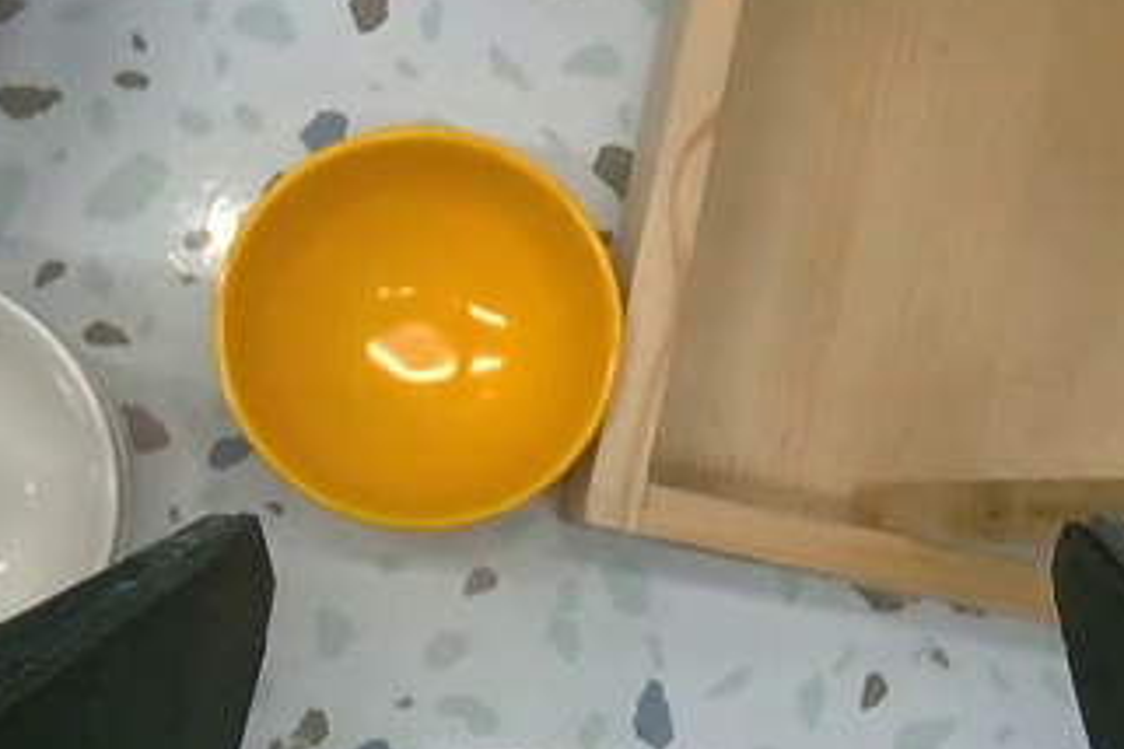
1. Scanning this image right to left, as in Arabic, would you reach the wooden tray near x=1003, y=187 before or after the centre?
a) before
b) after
a)
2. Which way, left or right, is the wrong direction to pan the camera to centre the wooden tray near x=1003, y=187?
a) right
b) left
b)
